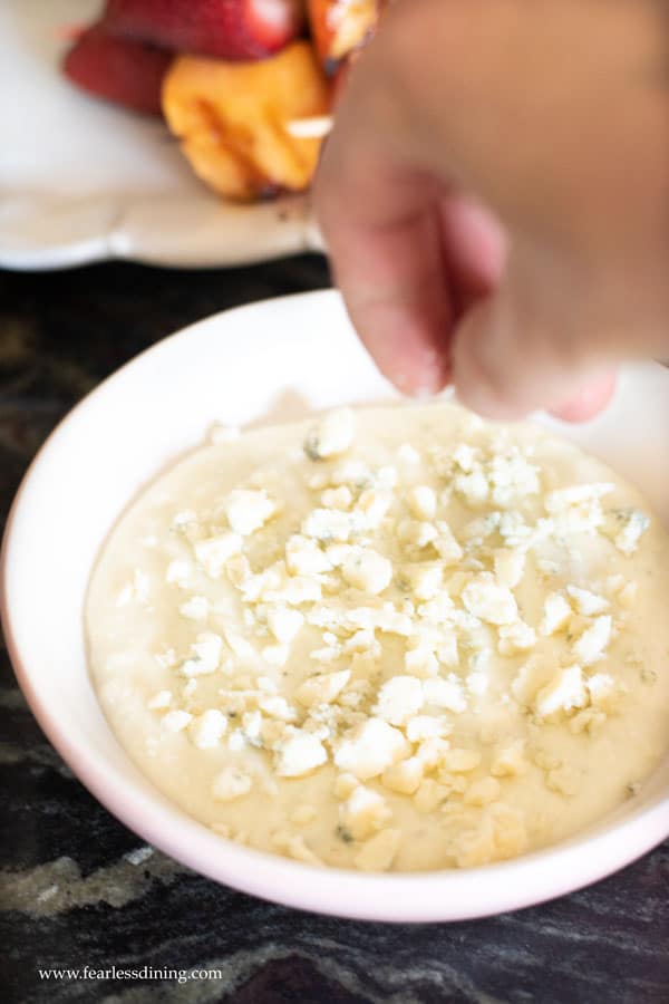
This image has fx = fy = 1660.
### need width of the fruit on plate near (248, 119)
Round it.
Just about 4 cm.

### In three-dimensional space, how far apart are the fruit on plate near (248, 119) and the sliced strawberry near (118, 69)? Round it.
6 cm or so.

### Compute the depth of the fruit on plate near (248, 119) in camera coordinates. Round it.
Close to 42 cm.

